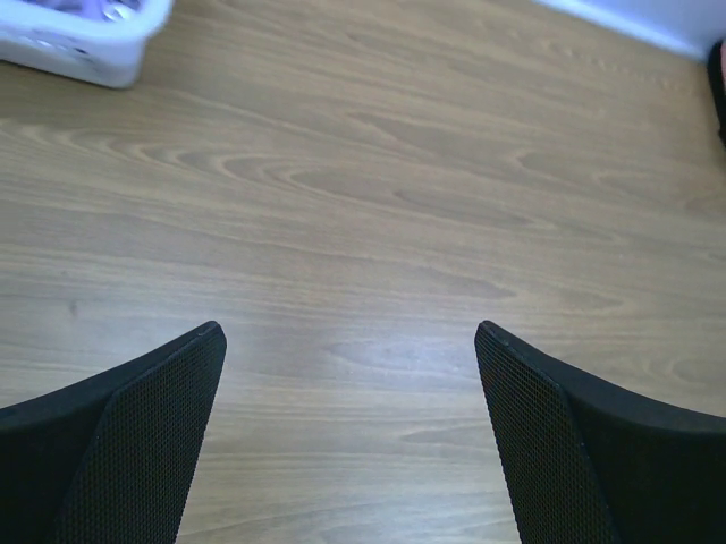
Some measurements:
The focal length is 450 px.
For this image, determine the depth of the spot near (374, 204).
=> About 404 mm.
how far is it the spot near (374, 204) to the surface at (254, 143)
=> About 117 mm.
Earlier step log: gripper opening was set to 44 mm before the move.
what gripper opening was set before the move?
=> The gripper opening was set to 44 mm.
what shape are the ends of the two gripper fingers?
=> Tapered with rounded tips
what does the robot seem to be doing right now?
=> Not clear, gripper is open and empty
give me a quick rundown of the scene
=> The camera looks down at a mostly empty brown wood-grain surface, with two dark textured gripper fingers spread apart at the bottom. Part of a white container with something purplish in it shows at the top left. A pale edge and a bit of a dark object are at the top right.
